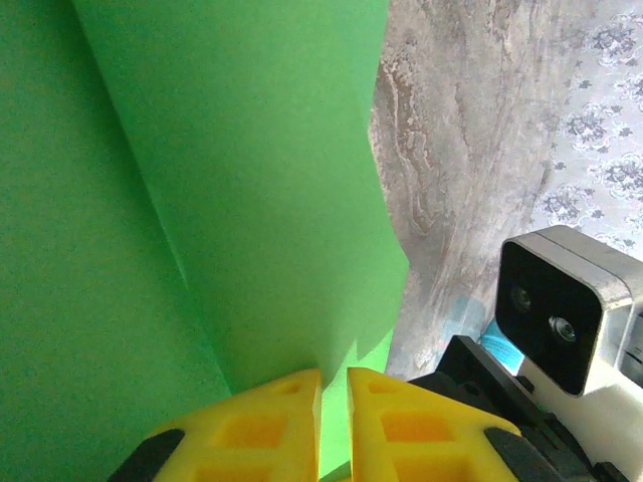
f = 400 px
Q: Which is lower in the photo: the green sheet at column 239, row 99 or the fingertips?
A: The fingertips.
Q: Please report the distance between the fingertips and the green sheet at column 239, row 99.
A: 2.6 inches.
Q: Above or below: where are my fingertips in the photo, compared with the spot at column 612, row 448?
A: Above.
